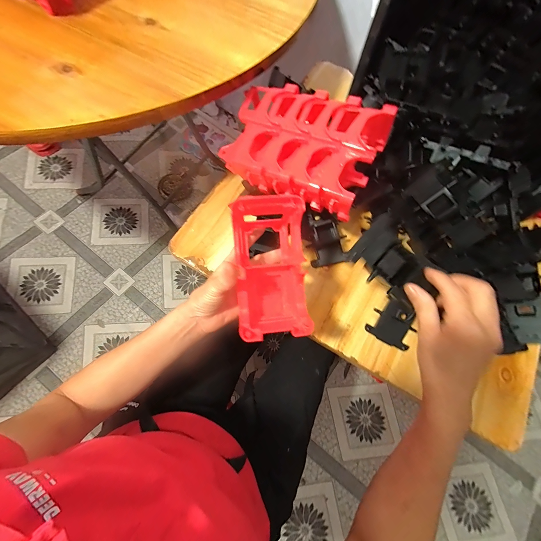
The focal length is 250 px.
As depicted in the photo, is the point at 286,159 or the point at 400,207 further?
the point at 400,207

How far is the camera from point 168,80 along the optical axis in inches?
13.47

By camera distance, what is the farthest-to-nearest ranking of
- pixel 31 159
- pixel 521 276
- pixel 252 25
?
1. pixel 31 159
2. pixel 521 276
3. pixel 252 25

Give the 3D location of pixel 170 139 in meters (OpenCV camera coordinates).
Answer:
(-0.473, -0.623, 1.192)

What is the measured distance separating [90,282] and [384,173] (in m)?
1.036

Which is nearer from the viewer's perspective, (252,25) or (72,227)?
(252,25)

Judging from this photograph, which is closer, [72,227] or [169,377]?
[169,377]

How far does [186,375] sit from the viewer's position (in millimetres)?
483

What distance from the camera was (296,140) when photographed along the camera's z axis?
1.218 feet

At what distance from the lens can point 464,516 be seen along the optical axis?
774mm

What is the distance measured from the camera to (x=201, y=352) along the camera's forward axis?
0.502 meters

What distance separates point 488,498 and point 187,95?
132.8cm

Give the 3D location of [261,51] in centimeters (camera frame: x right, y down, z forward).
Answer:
(-1.3, -32.6, 37.4)

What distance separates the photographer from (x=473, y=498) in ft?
2.592

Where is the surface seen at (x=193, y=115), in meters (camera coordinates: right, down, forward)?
(-0.367, -0.737, 1.197)

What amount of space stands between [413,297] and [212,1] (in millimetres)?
529

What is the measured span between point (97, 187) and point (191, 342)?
1.046 metres

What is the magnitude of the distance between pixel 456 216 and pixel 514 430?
344 mm

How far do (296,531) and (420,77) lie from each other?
1151 millimetres

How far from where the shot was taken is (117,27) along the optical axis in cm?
36.4

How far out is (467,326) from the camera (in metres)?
0.224

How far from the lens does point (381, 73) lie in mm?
421

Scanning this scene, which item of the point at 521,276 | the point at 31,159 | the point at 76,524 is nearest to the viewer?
the point at 76,524
